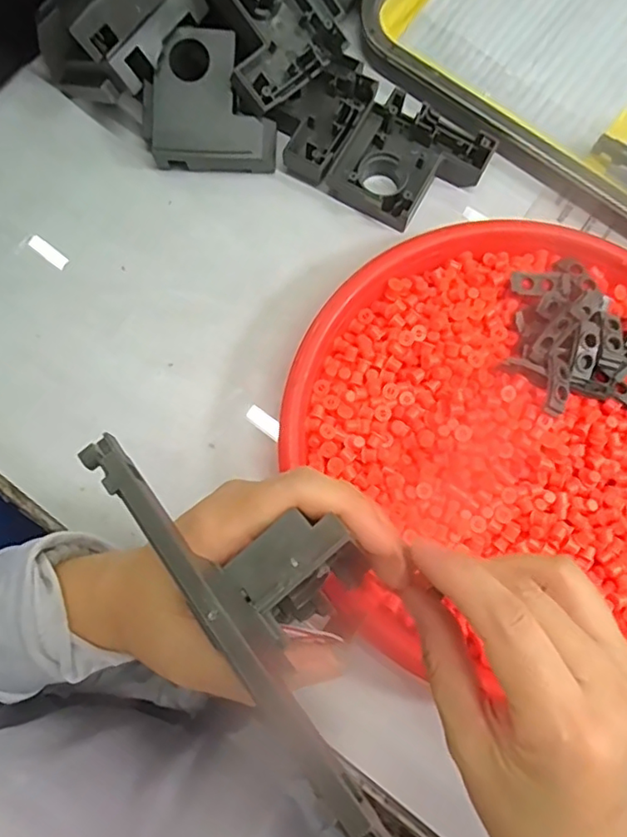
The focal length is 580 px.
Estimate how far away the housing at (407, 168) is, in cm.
36.5
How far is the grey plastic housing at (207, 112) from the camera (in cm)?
35.6
